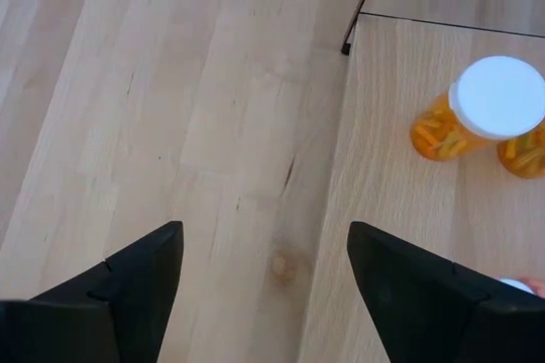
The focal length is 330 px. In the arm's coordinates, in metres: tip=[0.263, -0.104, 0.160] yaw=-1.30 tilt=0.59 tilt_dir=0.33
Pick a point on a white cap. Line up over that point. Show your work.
White cap: at (474, 111)
Where the gripper would land: (255, 256)
Error right in the image ≈ 0.115 m
Error up in the image ≈ 0.071 m
Image right, in the arm's axes = (cos(yaw), sin(yaw)) = (cos(-1.30), sin(-1.30)) = (0.267, -0.964)
Image up, in the arm's axes = (-sin(yaw), cos(yaw)) = (0.964, 0.267)
Move = error right · image right + error up · image up = 0.115 · (0.267, -0.964) + 0.071 · (0.964, 0.267) = (0.099, -0.092) m
Target = tip + move = (0.263, -0.104) + (0.099, -0.092) = (0.362, -0.196) m
Length of the move = √(0.099² + (-0.092)²) = 0.135 m
Already lined up (within 0.02 m)? 0.135 ≥ 0.02, so no
